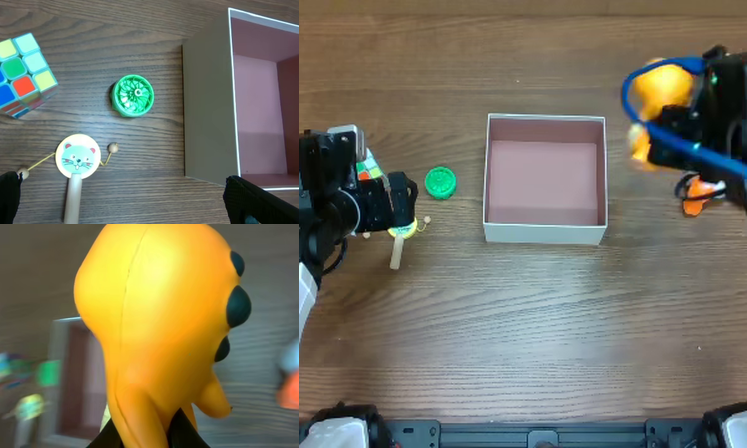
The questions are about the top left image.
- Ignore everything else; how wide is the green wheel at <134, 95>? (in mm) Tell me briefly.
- roughly 53 millimeters
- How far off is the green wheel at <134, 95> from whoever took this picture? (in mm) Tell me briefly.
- About 252 millimeters.
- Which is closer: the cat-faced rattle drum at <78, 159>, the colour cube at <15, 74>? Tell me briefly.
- The colour cube, it seems.
